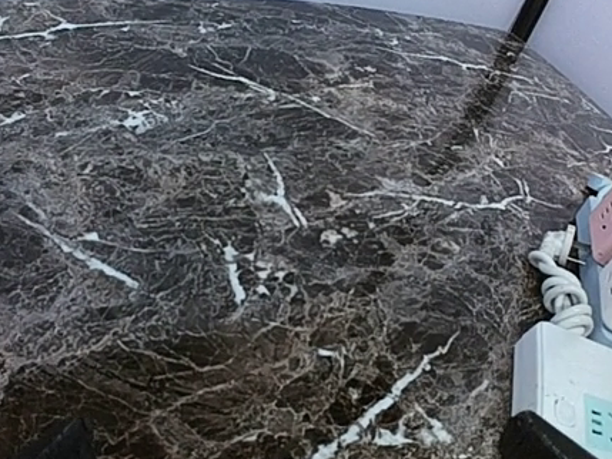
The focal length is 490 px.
**Question:** depth of the spot at pixel (400, 414)
**Answer:** About 236 millimeters

**Question:** Quick one: depth of the spot at pixel (522, 241)?
**Answer:** About 363 millimeters

**Question:** How far off is the spot at pixel (605, 96) from the spot at pixel (327, 398)?
**Answer:** About 786 millimeters

**Question:** Find the depth of the spot at pixel (179, 79).
**Answer:** About 379 millimeters

